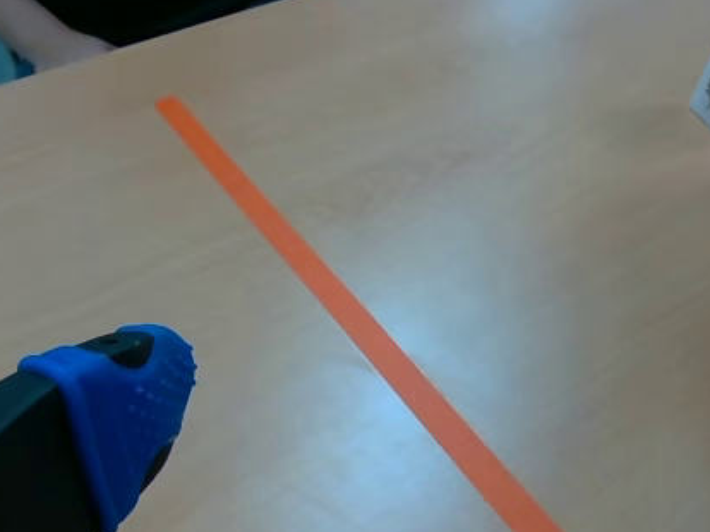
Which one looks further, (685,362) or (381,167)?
(381,167)

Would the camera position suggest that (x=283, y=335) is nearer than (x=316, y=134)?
Yes

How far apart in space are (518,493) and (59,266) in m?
0.317

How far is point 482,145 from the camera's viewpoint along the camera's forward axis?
526mm

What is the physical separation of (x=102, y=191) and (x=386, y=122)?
219 millimetres

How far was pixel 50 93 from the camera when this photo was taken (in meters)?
0.580

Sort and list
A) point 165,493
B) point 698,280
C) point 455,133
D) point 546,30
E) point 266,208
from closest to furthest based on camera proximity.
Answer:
1. point 165,493
2. point 698,280
3. point 266,208
4. point 455,133
5. point 546,30

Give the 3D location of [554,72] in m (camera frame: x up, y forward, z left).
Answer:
(0.169, 0.594, -0.176)

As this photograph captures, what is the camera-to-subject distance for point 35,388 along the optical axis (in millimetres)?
87

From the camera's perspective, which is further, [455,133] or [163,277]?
[455,133]

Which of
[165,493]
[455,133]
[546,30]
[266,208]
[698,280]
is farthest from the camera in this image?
[546,30]

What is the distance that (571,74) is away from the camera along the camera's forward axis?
0.591m

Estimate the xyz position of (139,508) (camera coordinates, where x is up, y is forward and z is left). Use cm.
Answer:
(-12.0, 33.2, 10.6)

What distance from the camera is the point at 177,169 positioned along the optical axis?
51.2cm

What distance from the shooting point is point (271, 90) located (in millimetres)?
579

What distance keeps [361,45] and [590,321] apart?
1.154 feet

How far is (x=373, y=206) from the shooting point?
479mm

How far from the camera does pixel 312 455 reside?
34.8 centimetres

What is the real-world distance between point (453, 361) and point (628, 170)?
227 millimetres

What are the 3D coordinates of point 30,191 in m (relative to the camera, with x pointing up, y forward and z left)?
(0.052, 0.498, 0.228)

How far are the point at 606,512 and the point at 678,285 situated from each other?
0.172 metres

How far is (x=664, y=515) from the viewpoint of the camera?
12.48 inches

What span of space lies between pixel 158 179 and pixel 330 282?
16.2 centimetres
